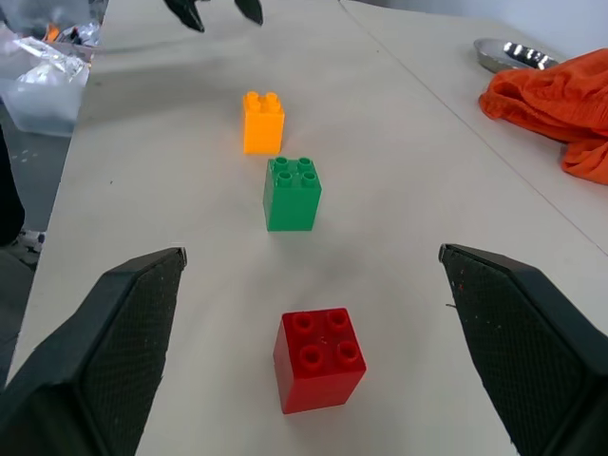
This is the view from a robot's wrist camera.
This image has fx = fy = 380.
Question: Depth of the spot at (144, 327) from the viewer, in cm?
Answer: approx. 7.5cm

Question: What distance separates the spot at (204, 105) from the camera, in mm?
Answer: approx. 368mm

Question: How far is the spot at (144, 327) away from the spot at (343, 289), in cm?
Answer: approx. 17.2cm

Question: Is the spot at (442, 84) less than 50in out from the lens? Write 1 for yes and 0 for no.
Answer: 1

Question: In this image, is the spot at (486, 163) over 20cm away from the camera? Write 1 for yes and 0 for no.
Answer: 1

